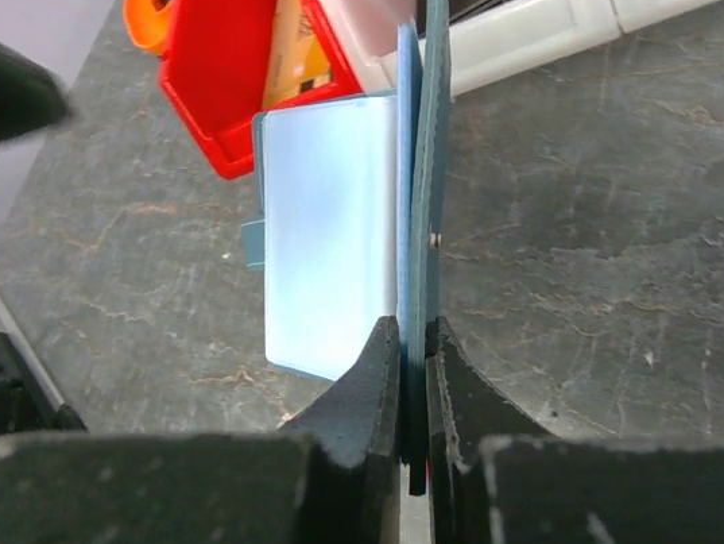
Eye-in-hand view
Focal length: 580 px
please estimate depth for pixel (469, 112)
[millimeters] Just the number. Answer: 293
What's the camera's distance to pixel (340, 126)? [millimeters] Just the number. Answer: 193
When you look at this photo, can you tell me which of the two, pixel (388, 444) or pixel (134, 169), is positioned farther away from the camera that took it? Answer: pixel (134, 169)
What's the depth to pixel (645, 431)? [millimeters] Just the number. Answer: 204
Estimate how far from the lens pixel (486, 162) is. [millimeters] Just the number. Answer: 279
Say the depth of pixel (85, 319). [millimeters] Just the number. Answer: 481
